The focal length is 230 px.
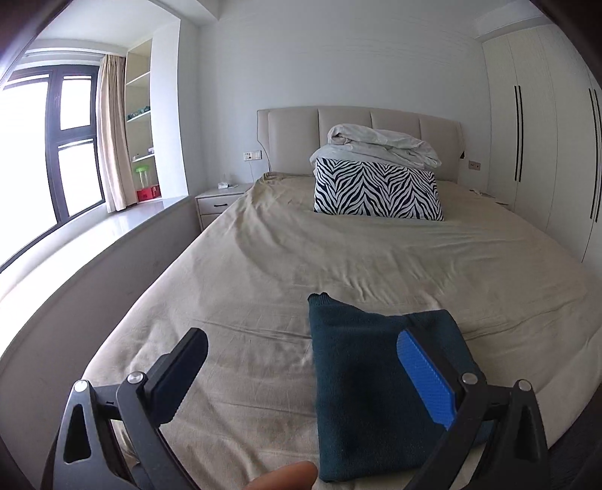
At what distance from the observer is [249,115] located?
6.720 ft

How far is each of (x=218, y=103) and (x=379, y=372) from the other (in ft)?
8.986

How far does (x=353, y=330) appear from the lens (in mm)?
334

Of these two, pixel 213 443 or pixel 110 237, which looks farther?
pixel 110 237

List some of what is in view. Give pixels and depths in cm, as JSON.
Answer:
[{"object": "headboard", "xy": [294, 136], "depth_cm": 191.3}]

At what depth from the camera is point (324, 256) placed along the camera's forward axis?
617 mm

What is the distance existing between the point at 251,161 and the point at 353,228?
185.8cm

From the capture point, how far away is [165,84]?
1.573m

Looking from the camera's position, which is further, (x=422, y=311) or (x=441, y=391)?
(x=422, y=311)

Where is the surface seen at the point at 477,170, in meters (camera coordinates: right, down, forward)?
(1.978, -0.979, 1.855)

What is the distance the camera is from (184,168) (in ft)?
6.456

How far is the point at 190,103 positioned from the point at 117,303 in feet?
6.848

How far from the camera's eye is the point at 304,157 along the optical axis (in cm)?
195.8

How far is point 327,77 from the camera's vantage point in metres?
1.761

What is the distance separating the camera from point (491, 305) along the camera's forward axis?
37.6 cm

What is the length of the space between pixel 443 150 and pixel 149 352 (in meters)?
2.559

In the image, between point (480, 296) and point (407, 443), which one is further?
point (480, 296)

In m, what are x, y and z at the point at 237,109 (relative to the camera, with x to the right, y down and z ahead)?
(-0.670, -1.590, 2.032)
